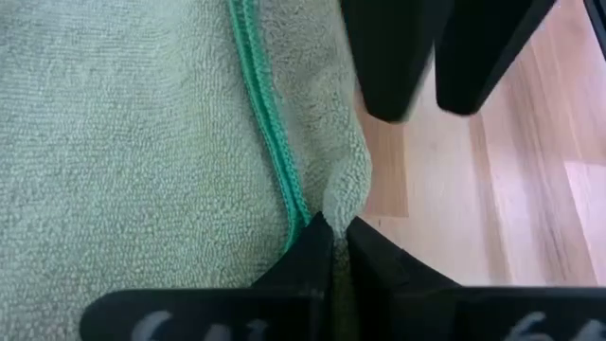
[request] so is the teal stitched hem seen at (270, 123) left of the tool tip or what
[reply] yes
